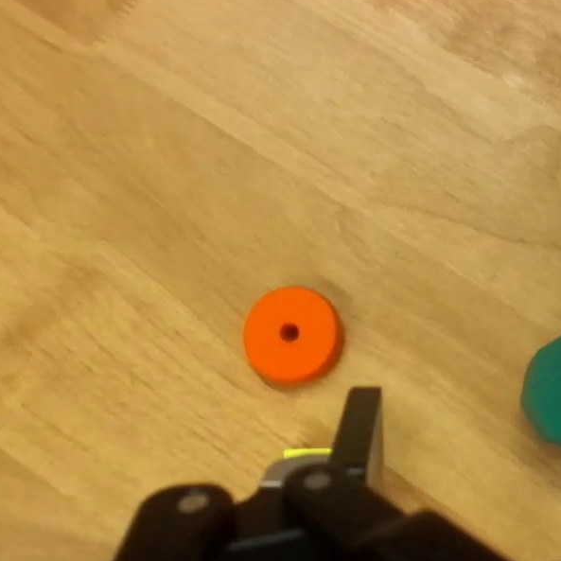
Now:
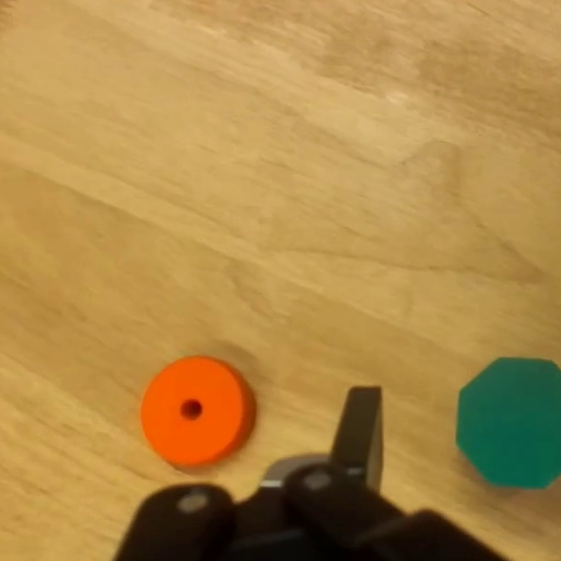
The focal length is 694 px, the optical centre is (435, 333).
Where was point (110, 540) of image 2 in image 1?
[199, 437]
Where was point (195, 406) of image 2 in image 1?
[293, 330]
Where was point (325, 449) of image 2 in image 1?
[401, 388]
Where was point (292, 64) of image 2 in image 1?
[421, 36]
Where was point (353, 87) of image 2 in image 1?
[474, 65]
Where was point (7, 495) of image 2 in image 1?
[114, 382]
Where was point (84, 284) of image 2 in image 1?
[207, 207]
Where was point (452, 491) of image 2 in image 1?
[510, 444]
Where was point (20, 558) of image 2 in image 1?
[119, 439]
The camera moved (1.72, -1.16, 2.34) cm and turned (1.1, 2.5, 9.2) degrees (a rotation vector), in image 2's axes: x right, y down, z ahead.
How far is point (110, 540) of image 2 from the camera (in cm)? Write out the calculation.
Same point in image 1: (199, 437)
Lens distortion: small
With the camera's turn undone = (199, 437) rotated by (-1.1, -2.5, -9.2) degrees = (185, 492)
Parallax in x = 185 − 110 = 75 px
Pixels from centre = 185 − 435 = -250 px
Depth = (focal length × move right − pixels from centre × move ahead) ÷ parallax = (694 × 1.72 − (-250) × 2.34) ÷ 75 = (1193.68 − (-585)) ÷ 75 = 1778.68 ÷ 75 = 23.7 cm
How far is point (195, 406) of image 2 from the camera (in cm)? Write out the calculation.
Same point in image 1: (293, 330)
Lens distortion: small
With the camera's turn undone = (293, 330) rotated by (-1.1, -2.5, -9.2) degrees = (264, 369)
Parallax in x = 264 − 195 = 69 px
Pixels from centre = 264 − 435 = -171 px
Depth = (focal length × move right − pixels from centre × move ahead) ÷ parallax = (694 × 1.72 − (-171) × 2.34) ÷ 69 = (1193.68 − (-400.14)) ÷ 69 = 1593.82 ÷ 69 = 23.1 cm
